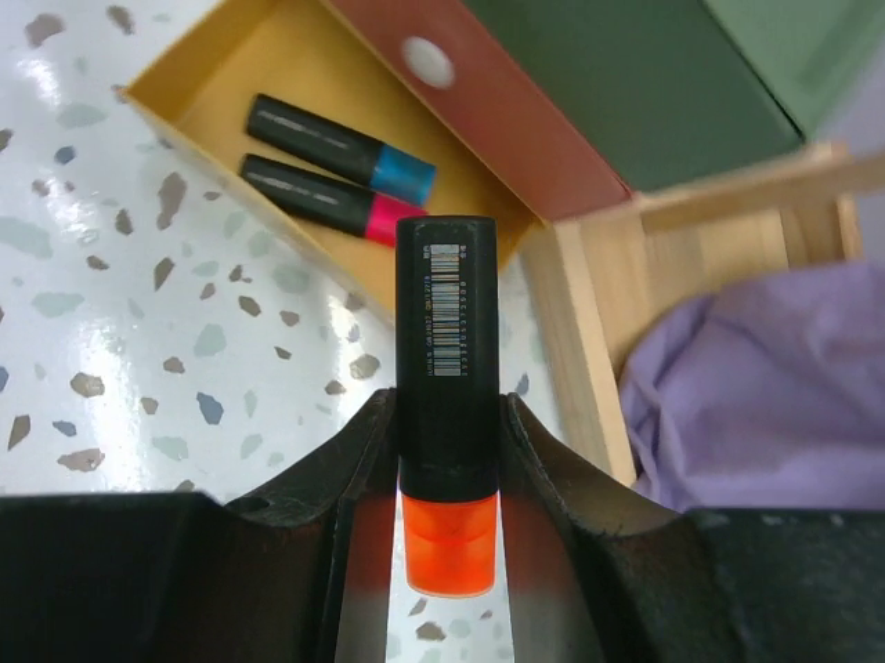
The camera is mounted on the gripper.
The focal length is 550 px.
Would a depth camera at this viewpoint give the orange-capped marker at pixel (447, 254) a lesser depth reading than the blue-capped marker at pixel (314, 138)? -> Yes.
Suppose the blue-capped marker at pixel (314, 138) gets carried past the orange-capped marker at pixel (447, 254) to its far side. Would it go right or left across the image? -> Right.
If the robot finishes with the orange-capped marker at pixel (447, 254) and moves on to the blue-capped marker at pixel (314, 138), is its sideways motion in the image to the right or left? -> Left.
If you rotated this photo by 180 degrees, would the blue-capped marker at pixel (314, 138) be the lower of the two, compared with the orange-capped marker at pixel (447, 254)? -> Yes.
